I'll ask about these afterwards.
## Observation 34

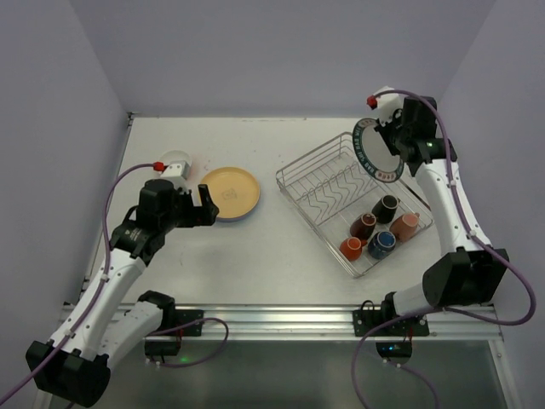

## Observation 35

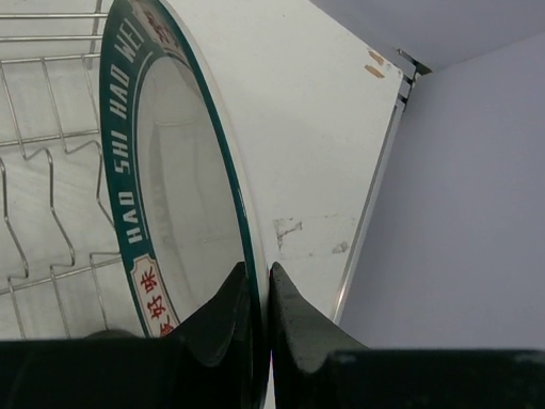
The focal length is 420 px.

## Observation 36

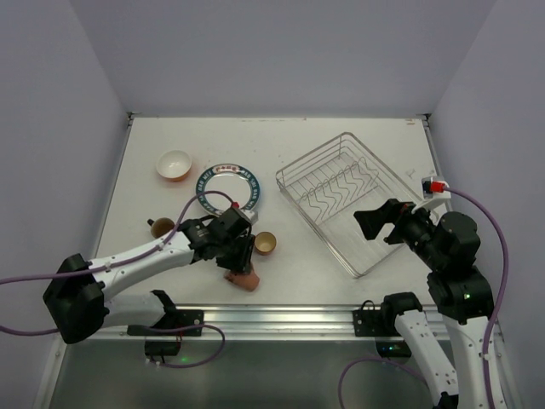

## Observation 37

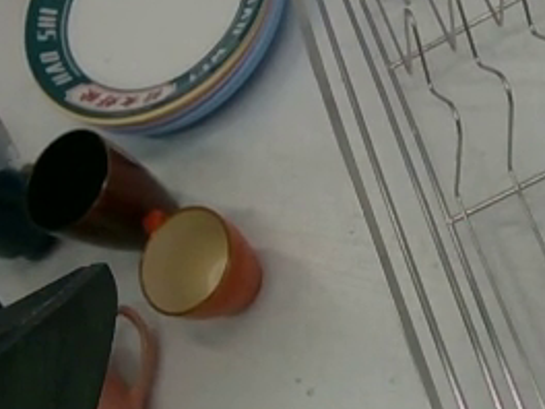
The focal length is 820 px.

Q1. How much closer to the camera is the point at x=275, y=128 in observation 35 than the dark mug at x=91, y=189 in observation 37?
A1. 82mm

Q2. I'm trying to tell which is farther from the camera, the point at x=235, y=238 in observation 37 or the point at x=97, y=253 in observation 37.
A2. The point at x=97, y=253 in observation 37

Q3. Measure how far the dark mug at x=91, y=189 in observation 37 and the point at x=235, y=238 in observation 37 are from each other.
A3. Around 116mm

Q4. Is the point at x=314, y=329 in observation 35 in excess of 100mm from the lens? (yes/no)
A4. No

